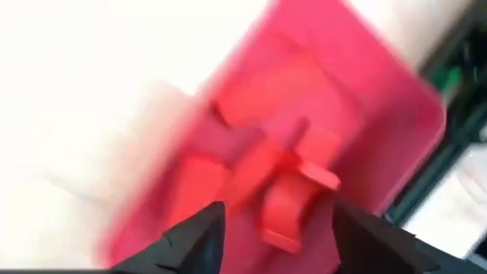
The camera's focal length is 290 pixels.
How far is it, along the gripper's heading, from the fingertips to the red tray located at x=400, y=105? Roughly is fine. 3 inches
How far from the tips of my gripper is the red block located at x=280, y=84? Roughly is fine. 5 inches
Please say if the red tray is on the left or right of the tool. right
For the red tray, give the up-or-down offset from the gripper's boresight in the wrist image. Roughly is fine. 1 inch up
